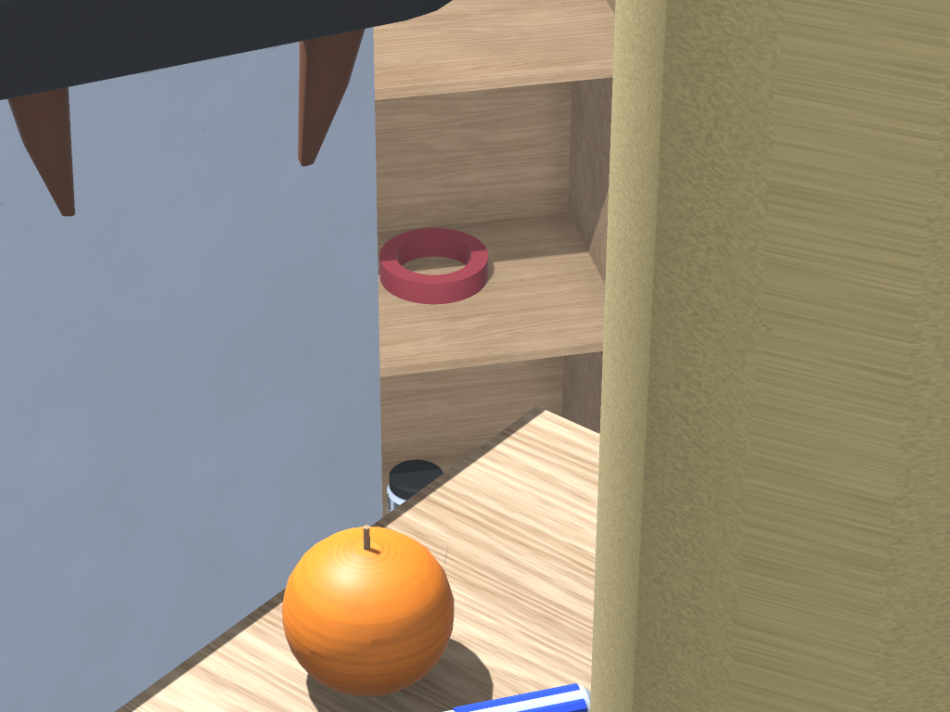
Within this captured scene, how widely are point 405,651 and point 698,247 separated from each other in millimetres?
637

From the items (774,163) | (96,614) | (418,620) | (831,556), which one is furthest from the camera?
(96,614)

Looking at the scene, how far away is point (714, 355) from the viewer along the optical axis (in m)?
0.294

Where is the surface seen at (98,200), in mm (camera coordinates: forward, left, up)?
(983, 152, 63)

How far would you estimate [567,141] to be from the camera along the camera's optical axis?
2505mm

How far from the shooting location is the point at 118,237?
3.284 feet

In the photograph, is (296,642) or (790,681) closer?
(790,681)

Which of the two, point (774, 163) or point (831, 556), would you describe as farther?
point (831, 556)

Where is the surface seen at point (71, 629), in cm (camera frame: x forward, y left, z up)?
(106.7, 17.7, -12.0)

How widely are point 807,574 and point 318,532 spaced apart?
0.905 m

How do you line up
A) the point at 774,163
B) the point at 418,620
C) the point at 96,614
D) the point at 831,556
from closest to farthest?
the point at 774,163
the point at 831,556
the point at 418,620
the point at 96,614

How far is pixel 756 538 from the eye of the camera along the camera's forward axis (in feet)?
0.988

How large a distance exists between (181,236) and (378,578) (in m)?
0.202

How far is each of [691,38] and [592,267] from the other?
218.4 cm

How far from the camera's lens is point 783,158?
27.3cm

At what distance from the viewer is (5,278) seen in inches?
37.63

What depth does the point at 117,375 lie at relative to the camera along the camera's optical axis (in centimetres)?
103.1

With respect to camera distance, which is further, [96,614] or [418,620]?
[96,614]

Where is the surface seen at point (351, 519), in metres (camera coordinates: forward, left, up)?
(1.216, 0.062, -0.082)

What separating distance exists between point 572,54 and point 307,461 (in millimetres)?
1096

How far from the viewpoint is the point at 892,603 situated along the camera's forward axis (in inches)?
11.76

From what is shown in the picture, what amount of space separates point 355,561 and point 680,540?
0.610 m

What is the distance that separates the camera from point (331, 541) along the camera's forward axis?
3.049 feet
